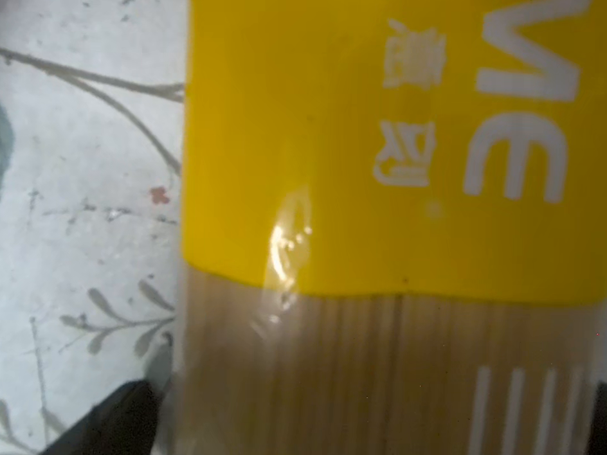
Operator: The spot at pixel (144,225) — depth? [centimetres] Number only.
Robot: 10
Operator: The spot at pixel (519,406) — depth? [centimetres] Number only.
Robot: 7
Operator: The spot at pixel (134,388) — depth? [centimetres] Number only.
Robot: 10
Operator: The spot at pixel (76,134) — depth? [centimetres] Number only.
Robot: 10
Operator: The spot at pixel (20,209) — depth? [centimetres] Number only.
Robot: 10
Operator: The spot at pixel (377,142) — depth? [centimetres] Number only.
Robot: 6
